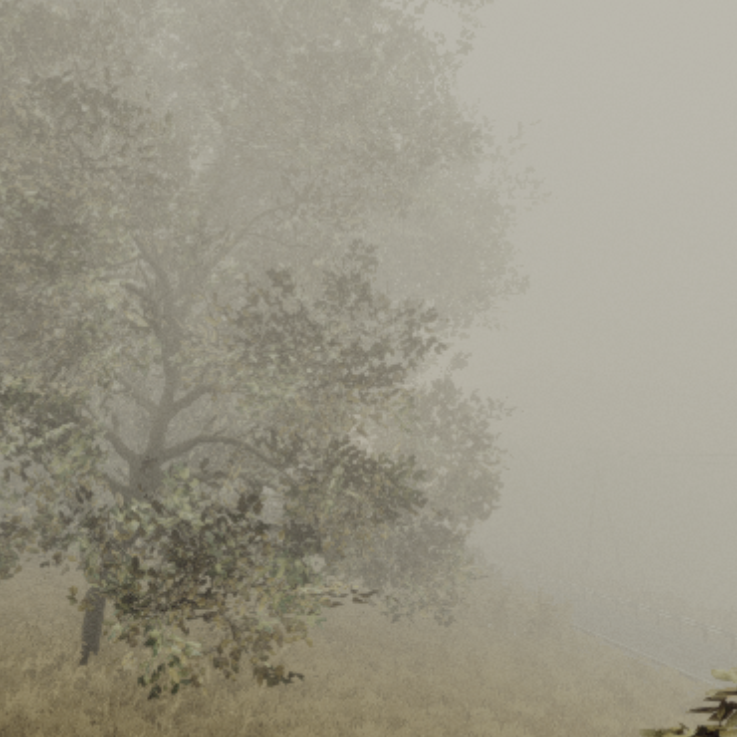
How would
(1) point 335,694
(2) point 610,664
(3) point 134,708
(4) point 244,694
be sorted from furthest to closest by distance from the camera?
(2) point 610,664
(1) point 335,694
(4) point 244,694
(3) point 134,708

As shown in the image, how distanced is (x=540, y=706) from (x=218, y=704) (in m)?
7.78

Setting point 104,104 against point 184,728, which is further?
point 184,728

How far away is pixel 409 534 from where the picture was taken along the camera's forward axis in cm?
1906

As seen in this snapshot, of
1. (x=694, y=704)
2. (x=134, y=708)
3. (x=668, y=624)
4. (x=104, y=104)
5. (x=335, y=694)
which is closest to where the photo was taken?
(x=104, y=104)

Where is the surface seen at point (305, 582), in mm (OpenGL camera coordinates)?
(-988, -3394, -10653)

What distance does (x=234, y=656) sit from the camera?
9.48 meters

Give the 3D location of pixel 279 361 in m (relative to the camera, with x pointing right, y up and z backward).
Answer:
(-1.59, 0.18, -11.67)

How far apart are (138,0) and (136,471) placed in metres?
9.18

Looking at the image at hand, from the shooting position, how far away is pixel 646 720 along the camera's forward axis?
50.9 feet

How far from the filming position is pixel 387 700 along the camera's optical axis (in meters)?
13.7

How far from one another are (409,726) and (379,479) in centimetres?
468

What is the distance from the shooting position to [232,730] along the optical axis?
1029 centimetres

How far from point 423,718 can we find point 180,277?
418 inches

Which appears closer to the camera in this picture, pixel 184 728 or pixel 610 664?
pixel 184 728

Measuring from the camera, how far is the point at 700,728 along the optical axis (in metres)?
3.81

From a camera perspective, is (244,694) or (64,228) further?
(244,694)

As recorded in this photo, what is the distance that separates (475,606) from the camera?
84.4 ft

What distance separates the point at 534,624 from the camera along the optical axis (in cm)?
2474

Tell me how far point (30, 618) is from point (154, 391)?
10690 millimetres

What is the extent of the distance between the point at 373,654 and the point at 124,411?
1152cm

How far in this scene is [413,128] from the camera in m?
14.1
